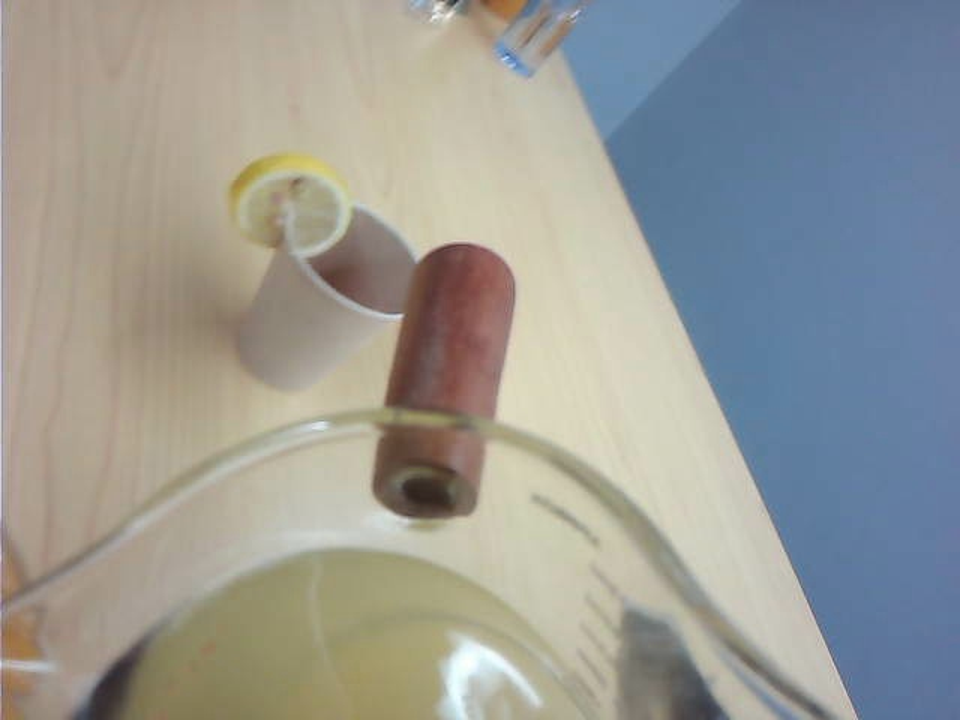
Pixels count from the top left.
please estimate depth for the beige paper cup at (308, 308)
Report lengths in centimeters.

32 centimeters

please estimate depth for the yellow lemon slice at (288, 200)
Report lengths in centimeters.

32 centimeters

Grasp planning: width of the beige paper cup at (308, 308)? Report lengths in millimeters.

63 millimeters

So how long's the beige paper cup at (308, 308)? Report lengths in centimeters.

11 centimeters

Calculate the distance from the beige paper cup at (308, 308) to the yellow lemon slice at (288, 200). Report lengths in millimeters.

51 millimeters

